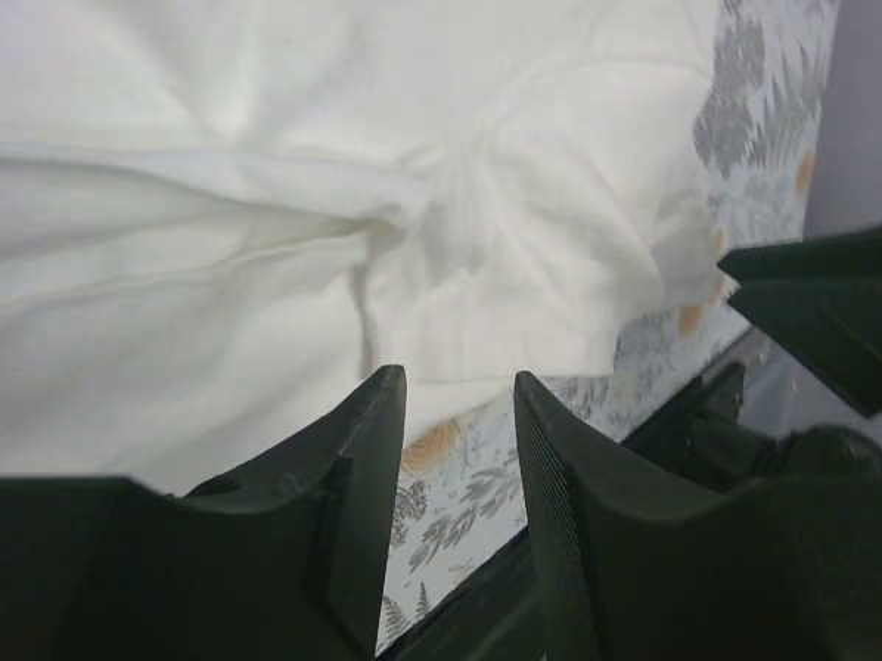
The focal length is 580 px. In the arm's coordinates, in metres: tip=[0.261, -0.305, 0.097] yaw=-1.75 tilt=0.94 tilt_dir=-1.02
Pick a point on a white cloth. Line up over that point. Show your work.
White cloth: pixel (292, 173)
Going straight down, the gripper lands at: (294, 315)
Gap right in the picture: about 0.002 m
Gap up in the picture: about 0.049 m
Picture right, in the arm's axes = (cos(yaw), sin(yaw)) = (cos(-1.75), sin(-1.75)) = (-0.178, -0.984)
Picture up, in the arm's axes = (-sin(yaw), cos(yaw)) = (0.984, -0.178)
Move = gap right * picture right + gap up * picture up = 0.002 * (-0.178, -0.984) + 0.049 * (0.984, -0.178) = (0.048, -0.011) m
New position = tip + move = (0.261, -0.305) + (0.048, -0.011) = (0.309, -0.316) m
Distance to move = sqrt(0.048^2 + (-0.011)^2) = 0.049 m
Already lined up (within 0.02 m)? 0.049 >= 0.02, so no
